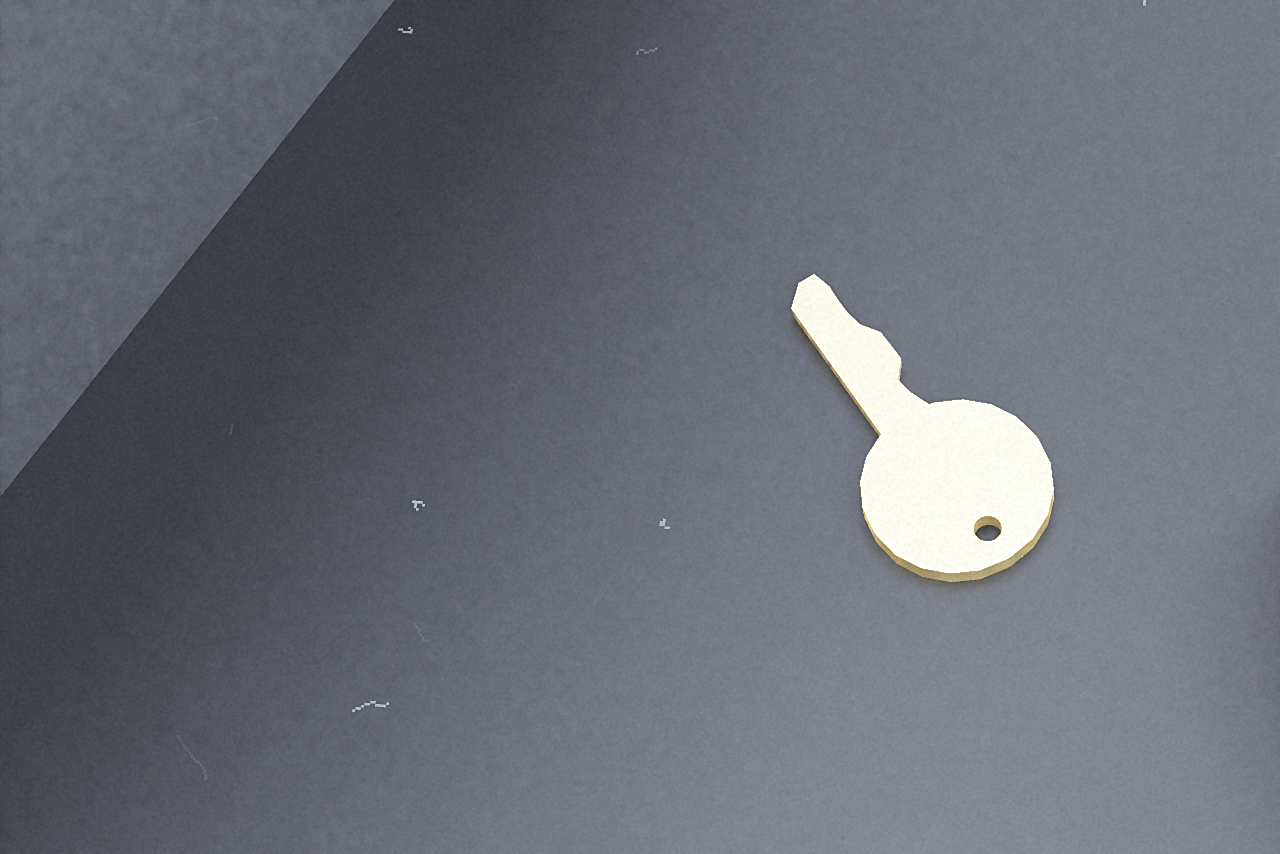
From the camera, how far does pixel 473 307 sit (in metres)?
0.53

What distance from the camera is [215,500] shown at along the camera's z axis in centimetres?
51.7

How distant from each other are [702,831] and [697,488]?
2.05 inches

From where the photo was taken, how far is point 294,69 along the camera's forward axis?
1.762 feet

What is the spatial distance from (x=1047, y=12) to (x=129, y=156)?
0.14 metres

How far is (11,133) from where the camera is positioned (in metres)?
0.48

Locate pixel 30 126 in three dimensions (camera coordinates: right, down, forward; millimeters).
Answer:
(-83, -41, 483)

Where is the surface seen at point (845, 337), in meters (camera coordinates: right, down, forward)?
(0.030, -0.013, 0.513)

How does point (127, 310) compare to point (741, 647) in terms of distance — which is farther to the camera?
point (127, 310)

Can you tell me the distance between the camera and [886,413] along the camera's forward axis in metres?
0.51

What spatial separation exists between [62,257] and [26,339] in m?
0.01

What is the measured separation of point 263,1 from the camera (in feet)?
1.71

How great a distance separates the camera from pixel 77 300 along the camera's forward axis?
51.5 cm

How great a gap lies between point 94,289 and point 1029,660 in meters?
0.14

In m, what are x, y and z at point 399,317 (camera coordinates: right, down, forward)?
(-0.036, -0.016, 0.527)

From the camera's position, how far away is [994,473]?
50.0cm

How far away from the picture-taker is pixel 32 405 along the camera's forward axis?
1.699ft

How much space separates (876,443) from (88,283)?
0.12 metres

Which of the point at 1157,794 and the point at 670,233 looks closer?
the point at 1157,794

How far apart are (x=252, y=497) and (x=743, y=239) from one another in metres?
0.08
